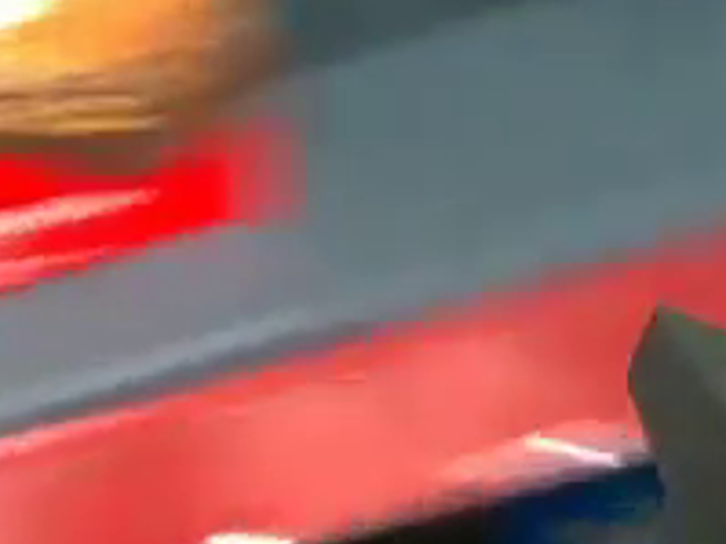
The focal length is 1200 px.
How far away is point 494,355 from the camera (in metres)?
0.284

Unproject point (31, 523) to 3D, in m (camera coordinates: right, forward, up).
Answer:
(-0.073, 0.260, -0.056)

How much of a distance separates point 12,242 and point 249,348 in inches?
2.84

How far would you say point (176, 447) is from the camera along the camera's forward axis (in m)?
0.267

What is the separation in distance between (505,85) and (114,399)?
16.2 cm

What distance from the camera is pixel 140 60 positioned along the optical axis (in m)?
0.288

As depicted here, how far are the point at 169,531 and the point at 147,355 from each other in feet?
0.134

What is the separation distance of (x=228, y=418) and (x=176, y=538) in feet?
0.099

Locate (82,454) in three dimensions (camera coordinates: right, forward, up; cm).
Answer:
(-6.2, 26.2, -4.0)

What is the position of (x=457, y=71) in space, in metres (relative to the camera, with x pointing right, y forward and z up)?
(0.026, 0.384, 0.059)

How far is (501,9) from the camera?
42.0 centimetres

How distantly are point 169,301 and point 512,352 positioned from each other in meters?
0.081

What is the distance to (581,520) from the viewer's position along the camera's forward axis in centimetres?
61.1

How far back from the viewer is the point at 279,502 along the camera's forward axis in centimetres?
27.5

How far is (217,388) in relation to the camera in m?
0.270

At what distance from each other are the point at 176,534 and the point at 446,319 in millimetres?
77

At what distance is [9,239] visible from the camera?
0.300 meters

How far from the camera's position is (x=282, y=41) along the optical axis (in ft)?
1.400

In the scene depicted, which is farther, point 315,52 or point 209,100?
point 315,52
